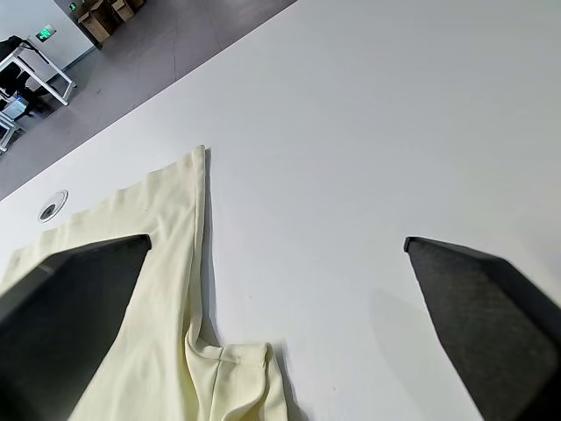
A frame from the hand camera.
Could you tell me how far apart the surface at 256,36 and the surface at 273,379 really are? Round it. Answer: My estimate is 18 in.
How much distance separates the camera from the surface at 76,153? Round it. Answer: The surface at 76,153 sits about 18 in away.
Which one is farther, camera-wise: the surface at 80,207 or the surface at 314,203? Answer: It's the surface at 80,207.
